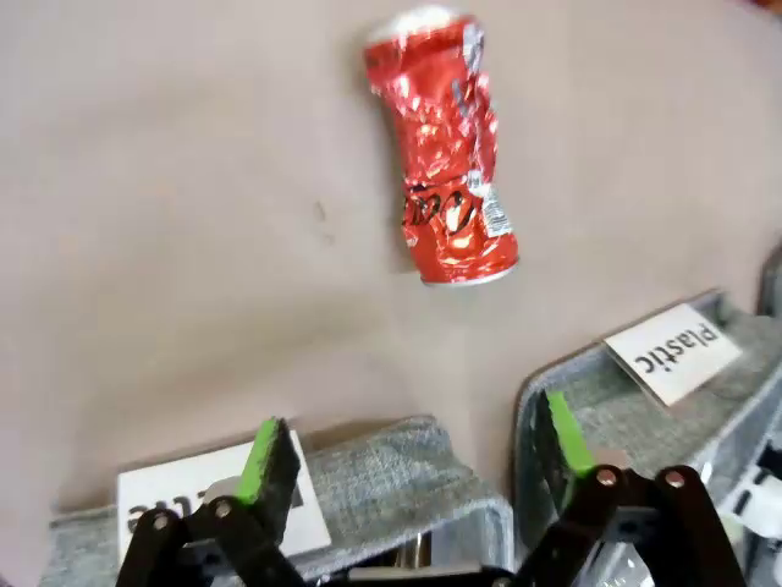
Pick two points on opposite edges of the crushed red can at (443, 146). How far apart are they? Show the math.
Real size: about 4.5 cm
Opposite edges: (400, 153), (497, 138)
Size in pixels = sqrt((497 - 400)^2 + (153 - 138)^2) = 98 px
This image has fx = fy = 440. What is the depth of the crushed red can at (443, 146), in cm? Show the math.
Depth = focal length * real size / size in pixels = 440 * 4.5 / 98 = 20.2 cm
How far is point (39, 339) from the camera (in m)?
0.176
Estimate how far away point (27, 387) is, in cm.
17.8
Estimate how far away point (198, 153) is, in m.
0.184
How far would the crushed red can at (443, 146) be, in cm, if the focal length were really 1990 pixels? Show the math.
Depth = focal length * real size / size in pixels = 1990 * 4.5 / 98 = 91.4 cm
